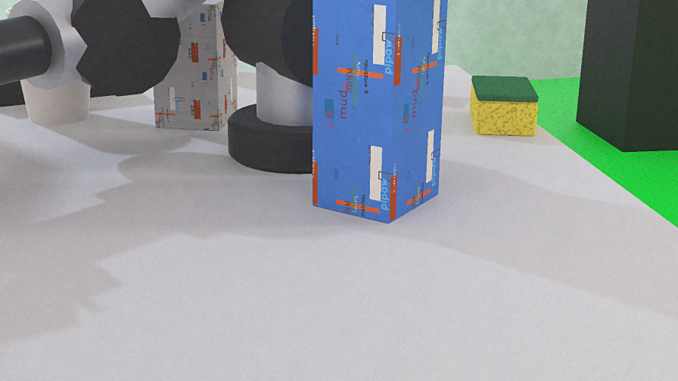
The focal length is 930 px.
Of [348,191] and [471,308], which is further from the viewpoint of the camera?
[348,191]

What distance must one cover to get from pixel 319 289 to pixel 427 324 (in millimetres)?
76

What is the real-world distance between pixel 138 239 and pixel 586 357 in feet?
1.007

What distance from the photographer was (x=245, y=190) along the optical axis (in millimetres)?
729

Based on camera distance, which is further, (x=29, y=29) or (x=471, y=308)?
(x=29, y=29)

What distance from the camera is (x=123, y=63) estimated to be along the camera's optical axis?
29.53 inches

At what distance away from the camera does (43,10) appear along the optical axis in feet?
2.342

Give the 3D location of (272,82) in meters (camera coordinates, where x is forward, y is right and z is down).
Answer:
(0.771, -0.055, -0.089)

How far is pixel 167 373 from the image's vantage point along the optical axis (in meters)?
0.465

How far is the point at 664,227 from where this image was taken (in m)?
0.664

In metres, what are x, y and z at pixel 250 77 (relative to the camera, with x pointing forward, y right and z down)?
(1.117, -0.106, -0.135)

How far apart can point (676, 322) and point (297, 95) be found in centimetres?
36.5

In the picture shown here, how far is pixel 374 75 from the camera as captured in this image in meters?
0.635

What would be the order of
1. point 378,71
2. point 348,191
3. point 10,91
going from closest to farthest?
point 378,71
point 348,191
point 10,91

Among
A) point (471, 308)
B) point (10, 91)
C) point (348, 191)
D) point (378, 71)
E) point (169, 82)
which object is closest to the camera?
point (471, 308)

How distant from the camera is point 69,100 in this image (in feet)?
2.951

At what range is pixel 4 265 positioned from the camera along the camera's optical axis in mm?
587

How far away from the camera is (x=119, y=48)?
744 mm

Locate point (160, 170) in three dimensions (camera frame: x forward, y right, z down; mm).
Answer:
(773, -148, -17)

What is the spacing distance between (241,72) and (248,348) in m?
0.697

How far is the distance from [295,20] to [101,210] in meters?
0.207

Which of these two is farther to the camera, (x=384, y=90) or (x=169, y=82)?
(x=169, y=82)

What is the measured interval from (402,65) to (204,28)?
0.286m
